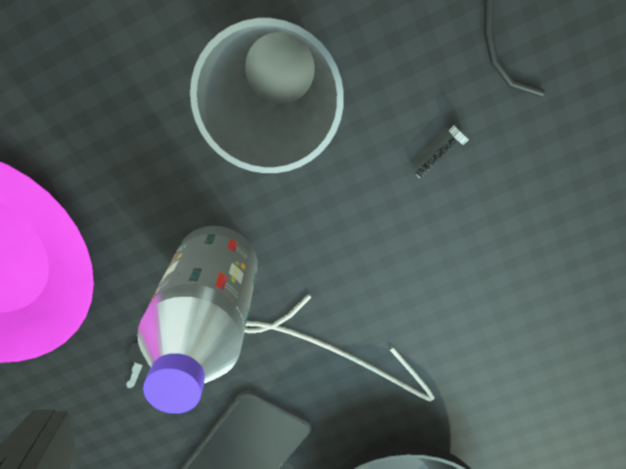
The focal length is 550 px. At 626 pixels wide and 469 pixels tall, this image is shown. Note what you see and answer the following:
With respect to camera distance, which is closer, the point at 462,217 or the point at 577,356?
the point at 462,217

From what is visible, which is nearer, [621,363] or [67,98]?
[67,98]

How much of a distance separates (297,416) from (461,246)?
205 millimetres

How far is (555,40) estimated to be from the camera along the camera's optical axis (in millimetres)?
350

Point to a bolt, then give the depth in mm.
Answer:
(442, 150), 372 mm

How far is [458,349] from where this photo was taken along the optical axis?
1.483ft

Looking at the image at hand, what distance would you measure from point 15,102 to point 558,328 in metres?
0.440

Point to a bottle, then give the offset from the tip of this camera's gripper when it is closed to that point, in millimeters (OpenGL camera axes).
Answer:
[197, 317], offset (-75, -16, -223)

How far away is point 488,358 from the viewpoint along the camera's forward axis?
1.495ft

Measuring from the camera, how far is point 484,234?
0.408 m

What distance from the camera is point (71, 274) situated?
1.342ft

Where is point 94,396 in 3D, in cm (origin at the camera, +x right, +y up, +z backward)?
(-19.0, -14.1, -47.4)

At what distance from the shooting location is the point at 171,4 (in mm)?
342

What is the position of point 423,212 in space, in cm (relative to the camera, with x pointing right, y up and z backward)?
(8.1, 1.6, -40.1)

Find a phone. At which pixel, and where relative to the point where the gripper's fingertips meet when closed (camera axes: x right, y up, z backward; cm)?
(251,436), offset (-6.4, -14.7, -39.6)

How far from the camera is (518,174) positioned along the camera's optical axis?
0.388m

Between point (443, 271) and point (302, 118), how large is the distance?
175mm

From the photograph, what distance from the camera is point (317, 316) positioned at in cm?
43.9

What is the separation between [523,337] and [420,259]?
0.380 ft

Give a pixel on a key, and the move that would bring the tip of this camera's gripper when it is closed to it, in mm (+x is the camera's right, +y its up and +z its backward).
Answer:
[138,362], offset (-155, -75, -369)

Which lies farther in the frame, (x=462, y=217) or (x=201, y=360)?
(x=462, y=217)

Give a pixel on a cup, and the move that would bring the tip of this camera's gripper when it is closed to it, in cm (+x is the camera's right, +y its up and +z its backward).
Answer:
(266, 95), offset (-4.1, 12.4, -27.6)
